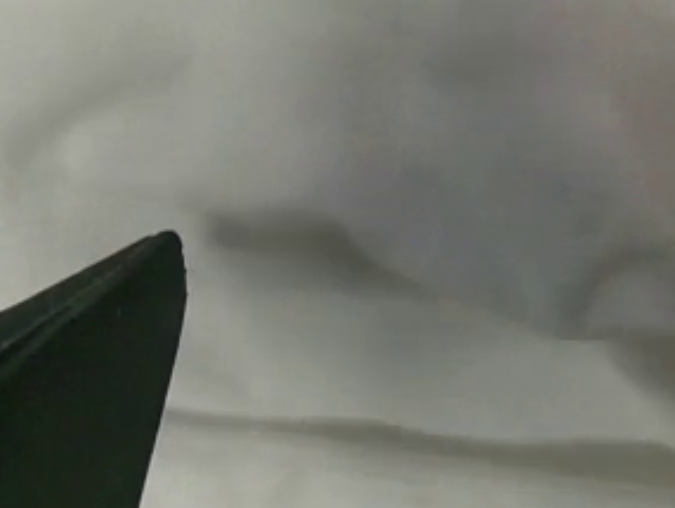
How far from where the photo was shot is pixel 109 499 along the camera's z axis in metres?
0.13

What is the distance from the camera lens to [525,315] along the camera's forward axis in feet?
0.52

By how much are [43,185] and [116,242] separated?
16mm

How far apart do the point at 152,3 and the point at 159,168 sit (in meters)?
0.03

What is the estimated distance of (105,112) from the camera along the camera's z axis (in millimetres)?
158

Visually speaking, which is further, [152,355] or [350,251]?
[350,251]

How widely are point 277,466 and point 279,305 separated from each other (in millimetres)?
38

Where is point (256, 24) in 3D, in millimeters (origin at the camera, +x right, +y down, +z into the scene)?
(-13, -36, 144)

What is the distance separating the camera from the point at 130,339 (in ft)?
0.43

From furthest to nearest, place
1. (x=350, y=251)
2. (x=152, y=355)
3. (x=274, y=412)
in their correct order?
(x=274, y=412) > (x=350, y=251) > (x=152, y=355)

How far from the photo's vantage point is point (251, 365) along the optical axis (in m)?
0.18

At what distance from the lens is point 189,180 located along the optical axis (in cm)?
16.1

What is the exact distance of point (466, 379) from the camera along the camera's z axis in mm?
169

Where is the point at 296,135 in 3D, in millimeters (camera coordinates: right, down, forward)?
(-7, -19, 152)

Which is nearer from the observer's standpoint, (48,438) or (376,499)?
(48,438)

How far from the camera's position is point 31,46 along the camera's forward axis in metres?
0.15

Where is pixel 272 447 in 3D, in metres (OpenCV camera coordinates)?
(-0.012, 0.037, 0.188)

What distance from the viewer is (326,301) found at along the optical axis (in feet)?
0.55

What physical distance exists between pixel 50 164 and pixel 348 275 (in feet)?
0.18

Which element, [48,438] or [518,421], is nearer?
[48,438]

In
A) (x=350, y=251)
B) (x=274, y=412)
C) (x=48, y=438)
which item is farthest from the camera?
(x=274, y=412)

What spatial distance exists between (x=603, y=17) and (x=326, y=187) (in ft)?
0.17
